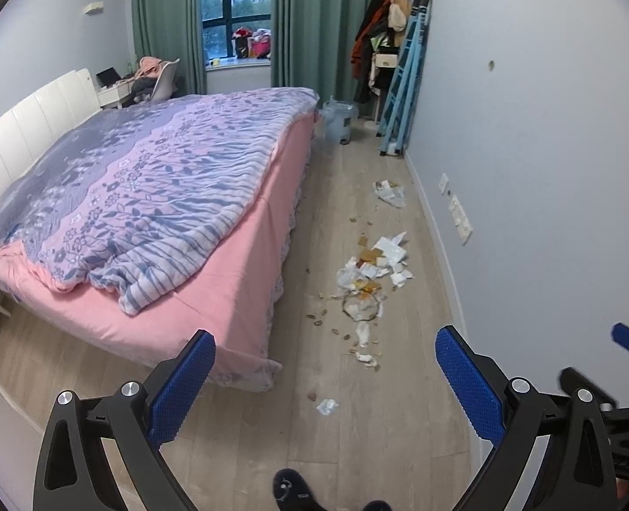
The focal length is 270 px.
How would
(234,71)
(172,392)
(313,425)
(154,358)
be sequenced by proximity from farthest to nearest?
1. (234,71)
2. (313,425)
3. (154,358)
4. (172,392)

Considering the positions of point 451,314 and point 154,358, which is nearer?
point 154,358

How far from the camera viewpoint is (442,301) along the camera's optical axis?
111.7 centimetres

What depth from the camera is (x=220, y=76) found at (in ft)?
7.159

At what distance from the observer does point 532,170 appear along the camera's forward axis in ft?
1.866

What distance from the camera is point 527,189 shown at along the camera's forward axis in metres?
0.601

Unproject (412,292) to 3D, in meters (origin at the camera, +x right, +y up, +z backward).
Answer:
(0.433, -0.164, -1.150)

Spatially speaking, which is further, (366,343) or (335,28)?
(335,28)

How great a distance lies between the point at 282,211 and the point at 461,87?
1004 mm

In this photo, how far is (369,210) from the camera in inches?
59.38

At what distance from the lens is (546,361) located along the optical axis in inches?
18.69

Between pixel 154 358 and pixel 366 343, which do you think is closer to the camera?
pixel 154 358

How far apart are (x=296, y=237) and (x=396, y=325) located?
636 mm

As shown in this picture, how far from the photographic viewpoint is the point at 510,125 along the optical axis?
0.643m

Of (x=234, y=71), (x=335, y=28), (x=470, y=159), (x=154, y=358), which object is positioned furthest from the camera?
(x=234, y=71)

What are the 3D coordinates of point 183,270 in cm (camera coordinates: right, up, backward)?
(-30.1, -3.4, -57.5)

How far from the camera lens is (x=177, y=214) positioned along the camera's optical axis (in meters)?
0.719

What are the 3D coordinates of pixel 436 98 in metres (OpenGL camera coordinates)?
(0.685, 0.896, -1.251)

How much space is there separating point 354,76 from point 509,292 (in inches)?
89.18

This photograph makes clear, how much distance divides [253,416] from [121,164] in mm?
1215

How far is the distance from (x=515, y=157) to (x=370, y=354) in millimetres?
862

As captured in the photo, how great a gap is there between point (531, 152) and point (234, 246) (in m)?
0.878

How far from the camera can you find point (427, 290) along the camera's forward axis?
1.157m
